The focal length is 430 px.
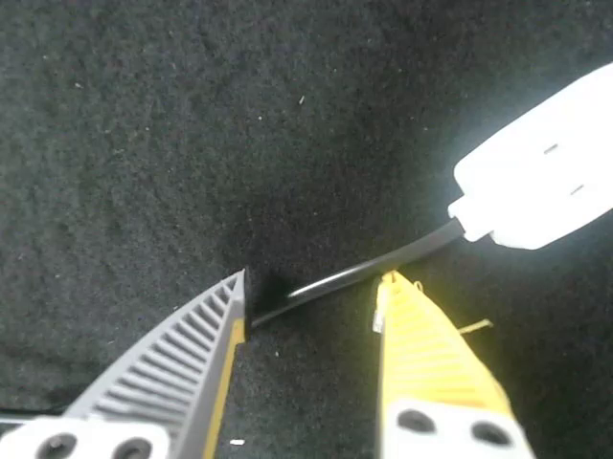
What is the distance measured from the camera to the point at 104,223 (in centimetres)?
12.6

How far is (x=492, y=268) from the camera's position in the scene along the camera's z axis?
124 millimetres

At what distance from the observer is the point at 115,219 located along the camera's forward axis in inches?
4.97

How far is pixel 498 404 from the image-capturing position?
0.078 meters

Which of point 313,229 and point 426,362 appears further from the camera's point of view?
point 313,229

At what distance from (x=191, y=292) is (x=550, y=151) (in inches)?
3.98

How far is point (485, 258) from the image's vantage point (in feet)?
0.406

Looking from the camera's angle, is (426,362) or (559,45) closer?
(426,362)

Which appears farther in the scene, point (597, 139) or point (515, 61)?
point (515, 61)

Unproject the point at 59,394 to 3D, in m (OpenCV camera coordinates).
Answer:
(-0.068, 0.049, 0.127)

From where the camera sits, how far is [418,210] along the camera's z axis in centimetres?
12.4

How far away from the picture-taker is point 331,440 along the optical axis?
0.410ft

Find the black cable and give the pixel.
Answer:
[364, 273]

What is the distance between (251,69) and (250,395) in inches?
3.68

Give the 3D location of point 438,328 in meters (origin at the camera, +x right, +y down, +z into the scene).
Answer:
(0.032, 0.023, 0.098)

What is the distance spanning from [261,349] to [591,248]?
0.320 feet

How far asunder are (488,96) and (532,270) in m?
0.051

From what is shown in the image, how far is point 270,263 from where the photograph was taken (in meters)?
0.125
